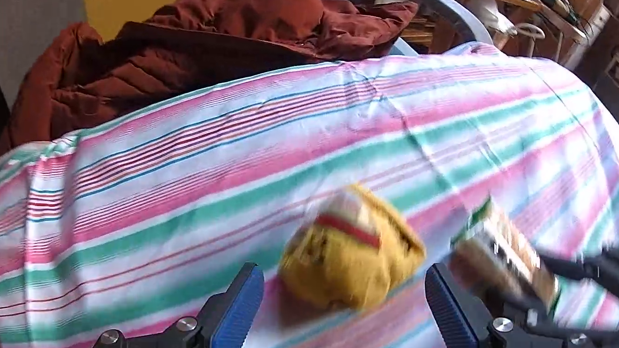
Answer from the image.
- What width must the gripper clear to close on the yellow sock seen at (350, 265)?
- 2.8 inches
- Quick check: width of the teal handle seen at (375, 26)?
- I can't answer that: there isn't a teal handle in the photo.
